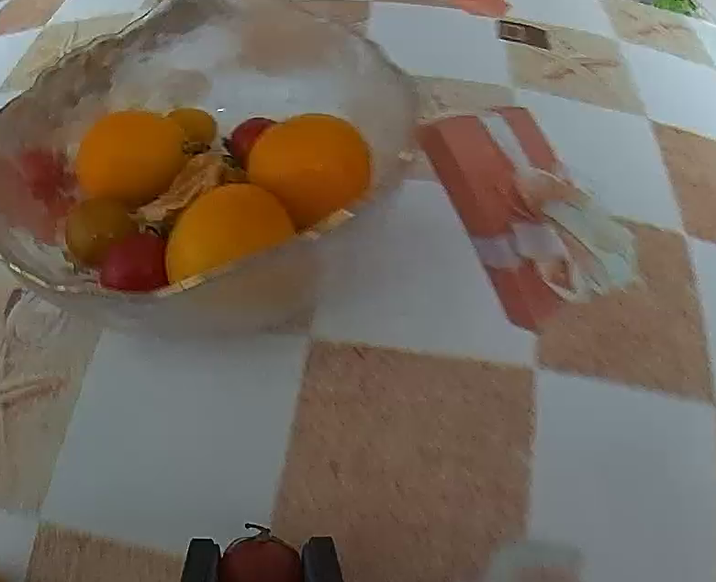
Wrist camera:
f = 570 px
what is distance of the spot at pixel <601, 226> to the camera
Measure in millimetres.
Roughly 185 mm

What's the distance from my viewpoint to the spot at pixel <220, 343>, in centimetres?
Roughly 15.8 cm

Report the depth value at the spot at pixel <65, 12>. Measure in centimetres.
Roughly 28.9 cm

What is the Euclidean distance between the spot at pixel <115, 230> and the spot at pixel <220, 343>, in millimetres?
Roughly 47 mm

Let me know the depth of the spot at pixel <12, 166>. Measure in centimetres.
Roughly 15.1 cm

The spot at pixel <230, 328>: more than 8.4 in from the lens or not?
Nope

